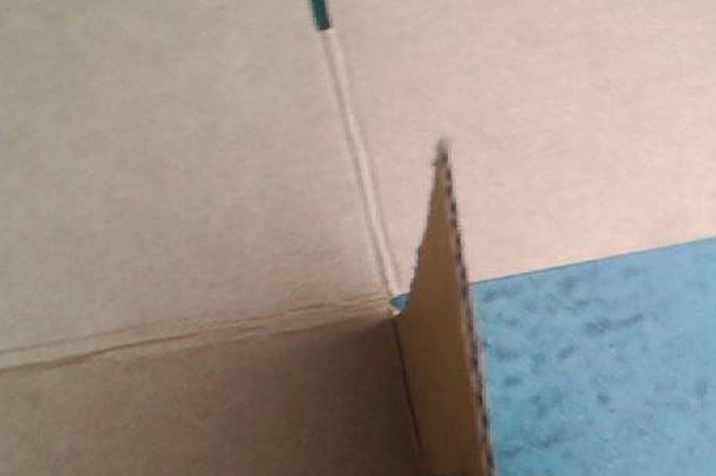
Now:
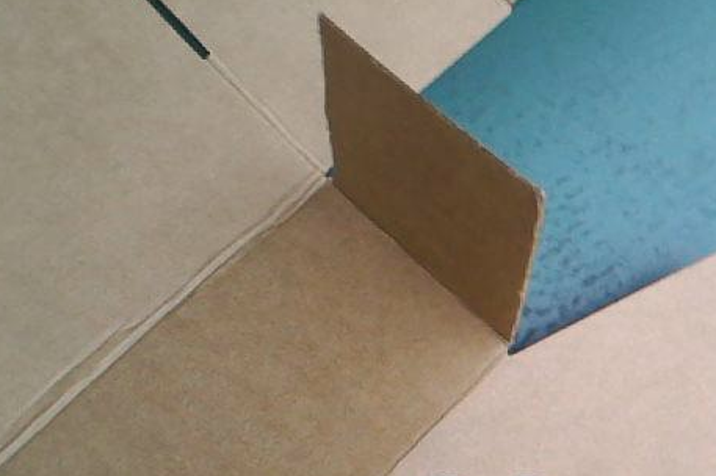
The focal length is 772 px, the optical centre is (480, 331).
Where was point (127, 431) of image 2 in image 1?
out of view
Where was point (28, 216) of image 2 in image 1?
out of view
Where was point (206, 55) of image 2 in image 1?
out of view
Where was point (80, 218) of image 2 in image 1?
out of view
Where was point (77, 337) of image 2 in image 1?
out of view
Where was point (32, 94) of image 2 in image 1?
out of view
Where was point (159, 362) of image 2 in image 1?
out of view
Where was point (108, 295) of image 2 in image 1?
out of view
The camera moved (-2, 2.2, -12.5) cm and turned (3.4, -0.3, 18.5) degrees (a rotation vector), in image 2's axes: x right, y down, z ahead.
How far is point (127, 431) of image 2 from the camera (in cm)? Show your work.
Match in image 1: out of view, so can't triangulate
Estimated depth: about 27.3 cm
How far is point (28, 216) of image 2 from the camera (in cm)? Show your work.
Match in image 1: out of view, so can't triangulate
Estimated depth: about 27.5 cm
